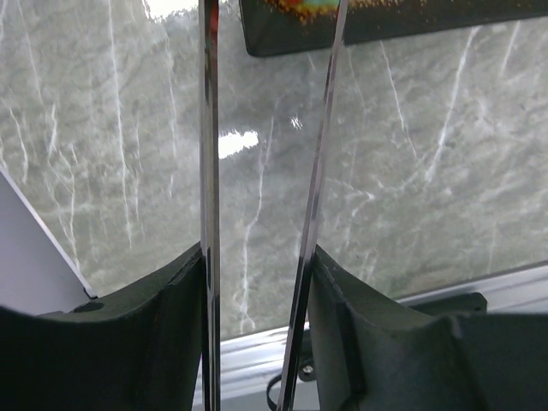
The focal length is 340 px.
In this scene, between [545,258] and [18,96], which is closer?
[18,96]

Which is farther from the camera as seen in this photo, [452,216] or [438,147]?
[452,216]

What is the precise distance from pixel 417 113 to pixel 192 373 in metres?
0.22

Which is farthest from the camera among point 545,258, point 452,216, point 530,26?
point 545,258

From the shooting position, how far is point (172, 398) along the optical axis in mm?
92

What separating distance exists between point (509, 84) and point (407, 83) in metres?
0.07

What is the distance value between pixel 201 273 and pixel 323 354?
5.1 centimetres

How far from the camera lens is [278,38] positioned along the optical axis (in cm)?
19.2

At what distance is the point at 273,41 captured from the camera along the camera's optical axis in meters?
0.19

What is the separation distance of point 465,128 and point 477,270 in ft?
0.48

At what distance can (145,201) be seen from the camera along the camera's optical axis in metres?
0.26

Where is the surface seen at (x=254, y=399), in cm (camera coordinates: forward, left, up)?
(39.0, 2.1, -22.5)

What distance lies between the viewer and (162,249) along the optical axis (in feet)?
0.94

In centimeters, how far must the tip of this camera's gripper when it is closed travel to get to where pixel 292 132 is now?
12.0

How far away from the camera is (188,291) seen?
4.17 inches

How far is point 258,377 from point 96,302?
338mm

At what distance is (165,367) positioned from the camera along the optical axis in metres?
0.09

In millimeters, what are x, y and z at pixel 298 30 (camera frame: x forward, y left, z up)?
(192, -15, 102)

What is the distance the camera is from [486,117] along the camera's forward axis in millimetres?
245

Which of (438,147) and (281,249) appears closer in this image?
(438,147)

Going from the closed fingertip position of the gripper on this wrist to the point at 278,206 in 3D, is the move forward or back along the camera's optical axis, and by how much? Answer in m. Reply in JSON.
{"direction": "forward", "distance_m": 0.123}

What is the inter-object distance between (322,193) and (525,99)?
0.527ft

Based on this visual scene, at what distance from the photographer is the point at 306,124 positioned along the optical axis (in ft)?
0.79

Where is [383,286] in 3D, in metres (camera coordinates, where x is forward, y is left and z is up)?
(0.319, -0.105, -0.075)

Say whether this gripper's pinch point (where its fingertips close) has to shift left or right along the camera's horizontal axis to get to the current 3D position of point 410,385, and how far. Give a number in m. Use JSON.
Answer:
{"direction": "right", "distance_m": 0.025}

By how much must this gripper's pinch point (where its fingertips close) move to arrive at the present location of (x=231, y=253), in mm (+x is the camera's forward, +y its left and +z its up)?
(143, 30, -23)

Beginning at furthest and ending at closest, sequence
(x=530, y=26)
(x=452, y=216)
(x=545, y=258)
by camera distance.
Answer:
(x=545, y=258) → (x=452, y=216) → (x=530, y=26)
